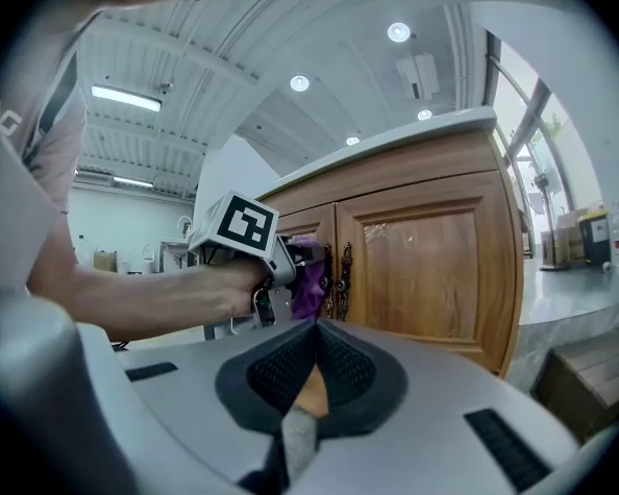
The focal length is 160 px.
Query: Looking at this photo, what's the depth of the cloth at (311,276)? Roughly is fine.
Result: about 27cm
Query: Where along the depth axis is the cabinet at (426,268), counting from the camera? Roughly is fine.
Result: about 19cm
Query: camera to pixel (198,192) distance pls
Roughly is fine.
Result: about 241cm
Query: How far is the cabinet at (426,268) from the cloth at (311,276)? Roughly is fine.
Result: about 18cm
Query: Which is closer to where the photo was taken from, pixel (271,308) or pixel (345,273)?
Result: pixel (271,308)
